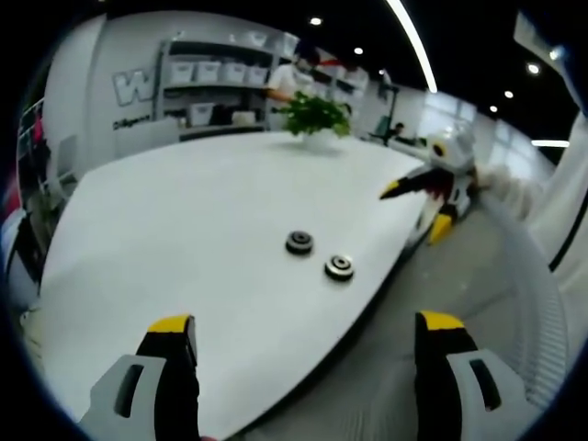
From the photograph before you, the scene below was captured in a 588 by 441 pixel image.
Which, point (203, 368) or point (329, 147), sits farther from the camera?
point (329, 147)

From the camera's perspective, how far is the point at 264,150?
83.7 cm

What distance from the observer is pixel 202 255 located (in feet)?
0.866

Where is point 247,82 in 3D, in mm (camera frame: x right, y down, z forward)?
(-640, -1731, 1826)

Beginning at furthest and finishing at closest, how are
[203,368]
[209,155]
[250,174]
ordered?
[209,155] > [250,174] > [203,368]

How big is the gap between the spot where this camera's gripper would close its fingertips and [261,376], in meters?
0.100

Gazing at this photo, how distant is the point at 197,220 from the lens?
1.097ft

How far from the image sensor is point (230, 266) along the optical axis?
0.845 feet

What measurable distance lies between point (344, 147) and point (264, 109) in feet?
6.999

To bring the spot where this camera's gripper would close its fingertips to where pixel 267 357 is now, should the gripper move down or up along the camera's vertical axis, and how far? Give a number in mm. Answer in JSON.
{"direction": "down", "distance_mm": 75}

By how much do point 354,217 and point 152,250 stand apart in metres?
0.404

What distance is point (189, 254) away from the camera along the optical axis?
262mm

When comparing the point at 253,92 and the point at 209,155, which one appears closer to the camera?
the point at 209,155

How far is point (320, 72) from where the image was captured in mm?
2642

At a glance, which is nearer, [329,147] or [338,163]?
[338,163]

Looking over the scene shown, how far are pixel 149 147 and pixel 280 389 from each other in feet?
4.380

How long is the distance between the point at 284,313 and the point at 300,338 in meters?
0.037

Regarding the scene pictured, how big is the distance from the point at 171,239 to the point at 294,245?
0.692 feet

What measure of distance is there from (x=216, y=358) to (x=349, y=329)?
158 millimetres

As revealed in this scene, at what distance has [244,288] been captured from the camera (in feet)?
0.759

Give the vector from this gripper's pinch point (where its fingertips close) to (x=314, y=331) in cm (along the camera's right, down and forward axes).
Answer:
(1.2, 6.0, 8.1)

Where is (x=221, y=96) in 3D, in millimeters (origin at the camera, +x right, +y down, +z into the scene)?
(-1132, -1851, 2192)

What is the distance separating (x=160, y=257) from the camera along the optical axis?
24.1 cm

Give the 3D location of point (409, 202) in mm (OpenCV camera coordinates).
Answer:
(351, -75, 559)

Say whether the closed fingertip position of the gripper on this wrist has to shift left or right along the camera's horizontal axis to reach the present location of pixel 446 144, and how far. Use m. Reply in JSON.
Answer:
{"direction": "right", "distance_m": 0.212}

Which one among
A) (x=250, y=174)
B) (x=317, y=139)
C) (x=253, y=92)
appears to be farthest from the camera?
(x=253, y=92)

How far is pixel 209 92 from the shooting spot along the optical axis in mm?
2028
